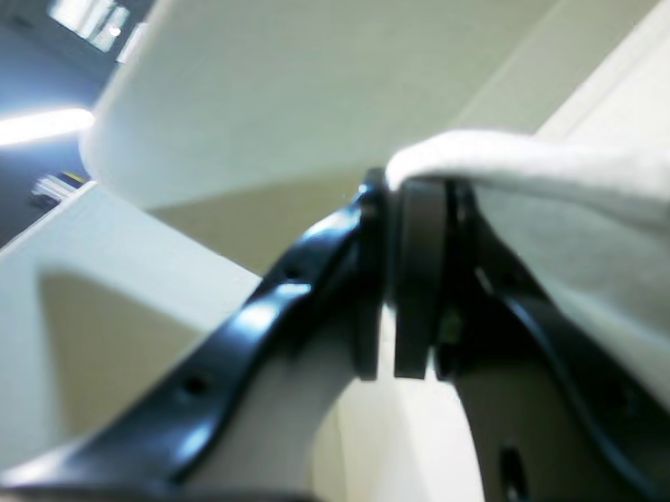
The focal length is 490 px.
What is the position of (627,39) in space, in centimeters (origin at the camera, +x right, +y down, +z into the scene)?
(34.3, -25.1, 52.2)

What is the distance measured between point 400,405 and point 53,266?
442mm

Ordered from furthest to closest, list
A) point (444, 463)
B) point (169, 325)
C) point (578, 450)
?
point (169, 325), point (444, 463), point (578, 450)

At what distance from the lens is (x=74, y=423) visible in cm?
50.5

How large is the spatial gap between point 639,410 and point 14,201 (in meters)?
3.060

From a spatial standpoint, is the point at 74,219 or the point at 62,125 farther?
the point at 62,125

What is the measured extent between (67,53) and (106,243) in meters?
2.057

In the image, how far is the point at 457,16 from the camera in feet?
1.727

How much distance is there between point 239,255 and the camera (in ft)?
2.293

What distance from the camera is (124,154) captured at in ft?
2.064

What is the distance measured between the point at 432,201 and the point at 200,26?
53.0 cm

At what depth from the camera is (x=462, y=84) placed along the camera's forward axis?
0.564 metres

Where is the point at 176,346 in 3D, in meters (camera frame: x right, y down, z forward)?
(-0.195, 0.120, 0.659)

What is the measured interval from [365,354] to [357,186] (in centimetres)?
54.4

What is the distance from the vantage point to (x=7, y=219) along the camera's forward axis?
2706mm

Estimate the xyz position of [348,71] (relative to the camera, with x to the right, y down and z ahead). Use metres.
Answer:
(0.018, -0.207, 0.564)

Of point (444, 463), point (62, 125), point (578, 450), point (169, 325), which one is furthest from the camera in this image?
point (62, 125)

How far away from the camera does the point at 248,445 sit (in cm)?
6.6

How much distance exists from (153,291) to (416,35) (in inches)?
18.77

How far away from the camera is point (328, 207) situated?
0.655 metres

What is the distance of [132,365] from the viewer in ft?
1.956

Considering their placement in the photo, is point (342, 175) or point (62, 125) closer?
point (342, 175)
